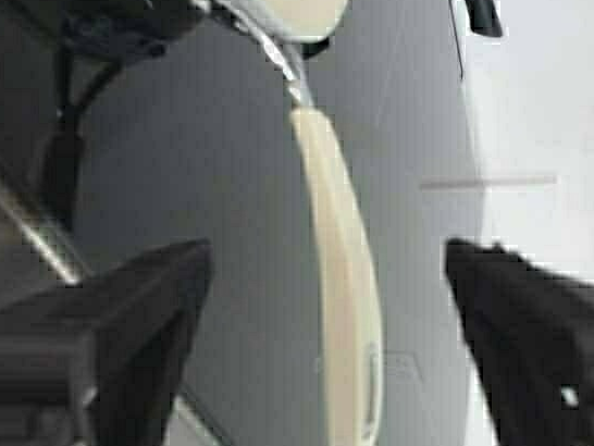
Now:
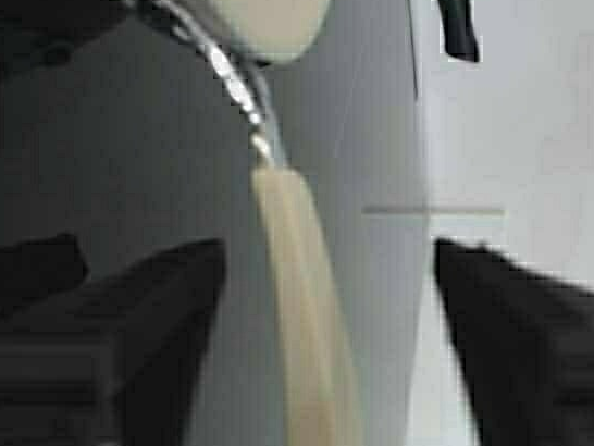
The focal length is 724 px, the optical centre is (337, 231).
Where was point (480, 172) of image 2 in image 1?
[529, 144]
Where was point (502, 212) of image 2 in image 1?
[554, 180]
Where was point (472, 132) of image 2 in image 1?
[518, 106]
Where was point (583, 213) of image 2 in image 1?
out of view
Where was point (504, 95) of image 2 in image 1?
[545, 68]
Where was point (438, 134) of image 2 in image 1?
[486, 111]
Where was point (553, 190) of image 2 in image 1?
out of view
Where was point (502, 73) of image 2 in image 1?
[541, 48]
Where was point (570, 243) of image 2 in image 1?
out of view
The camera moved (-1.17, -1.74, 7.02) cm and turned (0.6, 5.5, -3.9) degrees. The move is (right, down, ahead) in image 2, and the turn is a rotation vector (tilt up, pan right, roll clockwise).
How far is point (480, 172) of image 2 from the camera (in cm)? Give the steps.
Match in image 1: (529, 144)
Lens distortion: small
Without the rotation = (529, 144) rotated by (-0.6, -5.5, 3.9) degrees = (461, 164)
Parallax in x = 461 - 480 = -19 px
Pixels from centre = 461 - 337 = 124 px
Depth = (focal length × move right - pixels from centre × move ahead) / parallax = (724 × (-1.17) - 124 × 7.02) / (-19) = (-847.08 - 870.48) / (-19) = -1717.56 / (-19) = 90.4 cm
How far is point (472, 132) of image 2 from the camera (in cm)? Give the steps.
Match in image 1: (518, 106)
Lens distortion: small
Without the rotation = (518, 106) rotated by (-0.6, -5.5, 3.9) degrees = (453, 126)
Parallax in x = 453 - 472 = -19 px
Pixels from centre = 453 - 337 = 116 px
Depth = (focal length × move right - pixels from centre × move ahead) / parallax = (724 × (-1.17) - 116 × 7.02) / (-19) = (-847.08 - 814.32) / (-19) = -1661.4 / (-19) = 87.4 cm
